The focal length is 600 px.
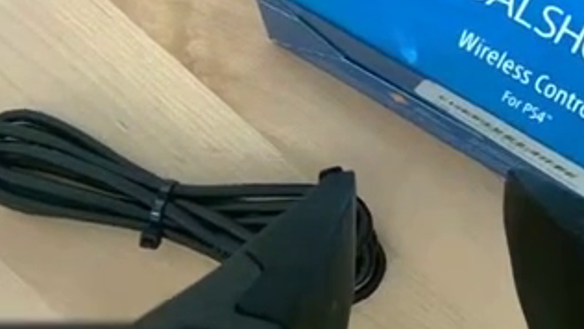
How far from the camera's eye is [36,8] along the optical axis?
0.772 feet

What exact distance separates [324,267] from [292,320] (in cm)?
1.5

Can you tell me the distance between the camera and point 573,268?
0.074m

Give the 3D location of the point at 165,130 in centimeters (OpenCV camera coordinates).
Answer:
(-4.6, -1.3, 22.8)

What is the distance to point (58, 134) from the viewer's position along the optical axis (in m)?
0.216

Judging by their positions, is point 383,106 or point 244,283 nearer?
point 244,283

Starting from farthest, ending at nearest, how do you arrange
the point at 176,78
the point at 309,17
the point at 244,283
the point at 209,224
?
the point at 176,78, the point at 209,224, the point at 309,17, the point at 244,283

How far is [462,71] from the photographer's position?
16.3cm

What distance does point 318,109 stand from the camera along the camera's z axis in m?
0.225

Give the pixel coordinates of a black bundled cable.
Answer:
[158, 211]

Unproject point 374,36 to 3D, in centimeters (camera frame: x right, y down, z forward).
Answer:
(2.4, -3.7, 16.6)

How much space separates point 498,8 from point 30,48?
172 mm

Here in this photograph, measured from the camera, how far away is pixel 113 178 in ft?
0.689

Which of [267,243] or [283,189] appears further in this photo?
[283,189]

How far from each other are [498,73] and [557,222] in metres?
0.092

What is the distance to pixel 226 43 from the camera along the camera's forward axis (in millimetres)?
230

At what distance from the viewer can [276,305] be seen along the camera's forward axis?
0.207 ft

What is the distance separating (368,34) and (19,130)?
12.5 centimetres
